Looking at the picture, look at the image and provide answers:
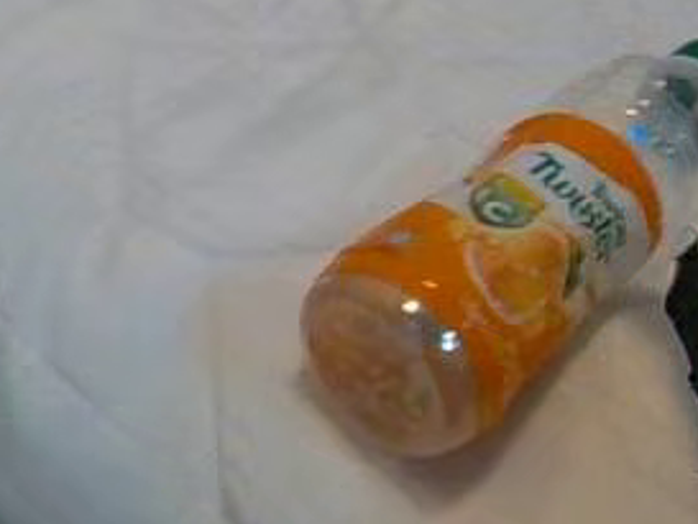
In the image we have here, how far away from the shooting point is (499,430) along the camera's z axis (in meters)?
0.282

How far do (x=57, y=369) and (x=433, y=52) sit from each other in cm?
19.7

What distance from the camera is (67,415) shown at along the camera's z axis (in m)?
0.282

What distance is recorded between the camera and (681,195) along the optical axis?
0.299 meters

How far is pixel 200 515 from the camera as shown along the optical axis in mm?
267

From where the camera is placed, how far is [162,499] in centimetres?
26.9

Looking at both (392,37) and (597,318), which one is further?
(392,37)

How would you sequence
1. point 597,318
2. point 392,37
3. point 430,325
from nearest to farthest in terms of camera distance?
point 430,325, point 597,318, point 392,37

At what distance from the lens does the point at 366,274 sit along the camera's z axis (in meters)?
0.258

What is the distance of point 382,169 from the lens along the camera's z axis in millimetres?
349

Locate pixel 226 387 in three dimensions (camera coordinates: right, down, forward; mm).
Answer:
(-34, 34, 284)

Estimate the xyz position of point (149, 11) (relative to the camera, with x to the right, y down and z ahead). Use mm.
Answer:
(-77, -97, 390)

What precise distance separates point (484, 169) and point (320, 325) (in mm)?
64

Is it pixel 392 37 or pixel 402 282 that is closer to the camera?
pixel 402 282

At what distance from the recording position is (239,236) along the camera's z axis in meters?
0.318

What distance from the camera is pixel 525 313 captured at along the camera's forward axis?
257 millimetres

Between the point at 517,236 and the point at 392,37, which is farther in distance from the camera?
the point at 392,37

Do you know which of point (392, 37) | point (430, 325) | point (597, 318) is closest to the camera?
point (430, 325)

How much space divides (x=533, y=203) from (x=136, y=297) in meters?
0.116

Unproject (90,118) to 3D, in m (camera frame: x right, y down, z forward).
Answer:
(-0.088, -0.049, 0.344)

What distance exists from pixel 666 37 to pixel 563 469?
0.763 feet

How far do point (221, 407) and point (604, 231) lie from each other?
0.112 metres

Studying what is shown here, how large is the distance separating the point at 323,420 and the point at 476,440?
0.133ft
